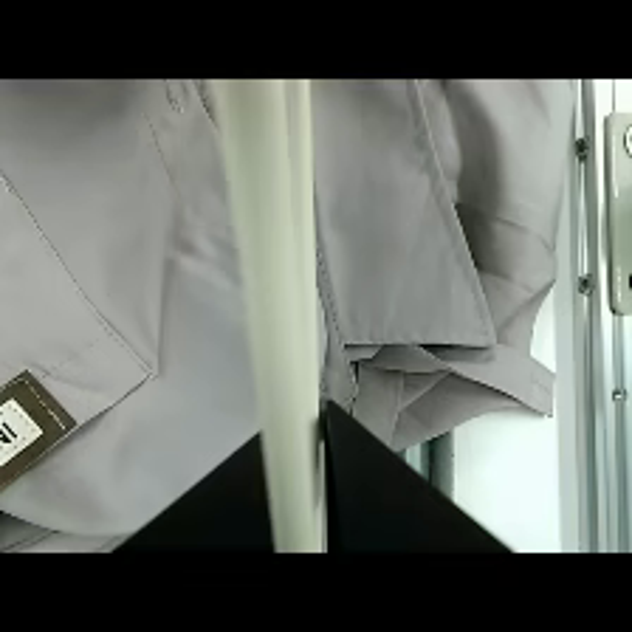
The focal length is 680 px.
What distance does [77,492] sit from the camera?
24.2 centimetres

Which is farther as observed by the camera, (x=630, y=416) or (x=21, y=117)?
(x=630, y=416)

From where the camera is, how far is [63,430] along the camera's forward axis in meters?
0.24

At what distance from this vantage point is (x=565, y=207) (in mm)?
337

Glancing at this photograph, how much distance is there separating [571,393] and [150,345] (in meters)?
0.21

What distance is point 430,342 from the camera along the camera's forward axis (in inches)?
11.24

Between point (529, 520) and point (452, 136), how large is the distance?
186 millimetres

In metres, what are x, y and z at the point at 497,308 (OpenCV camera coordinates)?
(0.091, -0.008, 0.303)

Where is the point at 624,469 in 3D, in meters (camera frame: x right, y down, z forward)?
(0.165, 0.071, 0.338)

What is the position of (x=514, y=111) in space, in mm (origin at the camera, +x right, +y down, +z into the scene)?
(100, -98, 308)

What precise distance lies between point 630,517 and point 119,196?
0.936ft

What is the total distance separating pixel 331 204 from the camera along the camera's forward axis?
0.936 feet

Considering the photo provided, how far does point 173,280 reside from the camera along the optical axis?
0.25 meters

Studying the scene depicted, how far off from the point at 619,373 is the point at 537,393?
51 millimetres

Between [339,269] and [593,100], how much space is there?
0.17 metres

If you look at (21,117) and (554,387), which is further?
(554,387)

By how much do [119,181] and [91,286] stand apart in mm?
40

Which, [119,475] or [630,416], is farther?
[630,416]

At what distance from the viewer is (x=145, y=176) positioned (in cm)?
25.3

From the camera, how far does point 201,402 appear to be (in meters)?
0.25

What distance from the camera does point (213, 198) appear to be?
25.3 centimetres
